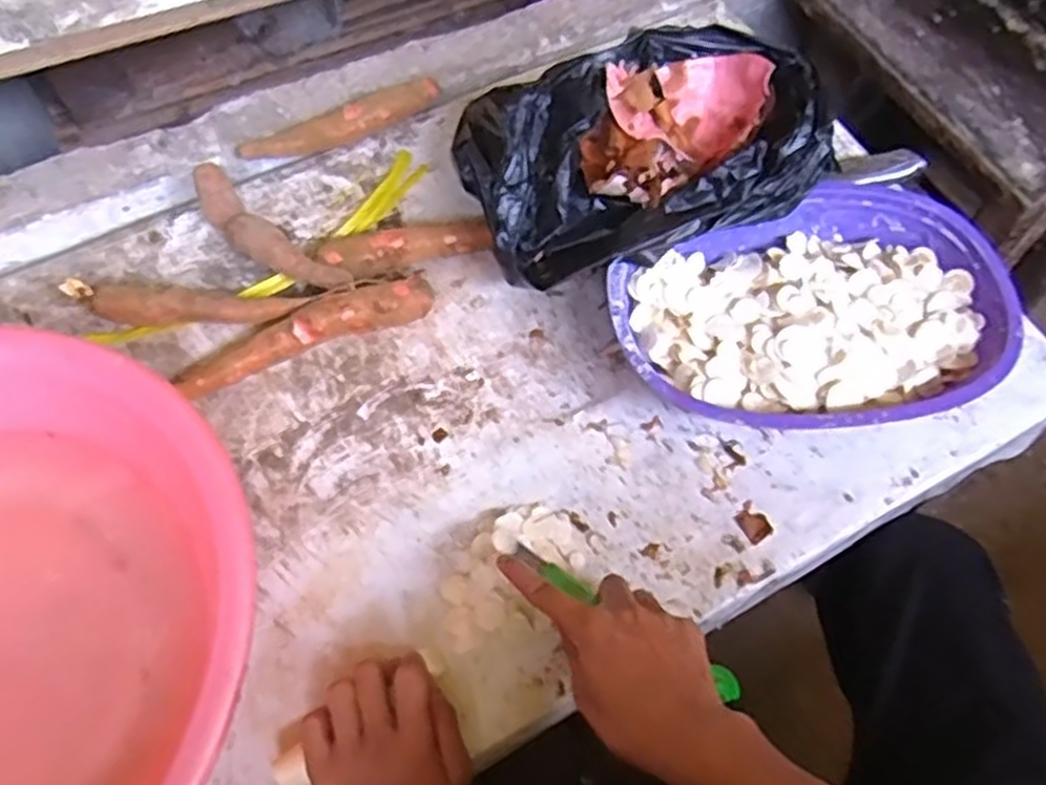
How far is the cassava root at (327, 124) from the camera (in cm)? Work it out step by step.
Endpoints: (246, 159), (439, 84)
True size ~ 19.9 cm
Apparent size = sqrt((439 - 246)**2 + (159 - 84)**2) = 207 px
Focal length ~ 810 px
Distance from the camera = focal length * true size / apparent size = 810 * 19.9 / 207 = 77.9 cm
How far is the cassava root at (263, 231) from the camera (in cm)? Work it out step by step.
Endpoints: (194, 168), (341, 286)
True size ~ 16.5 cm
Apparent size = sqrt((341 - 194)**2 + (286 - 168)**2) = 189 px
Distance from the camera = focal length * true size / apparent size = 810 * 16.5 / 189 = 70.7 cm
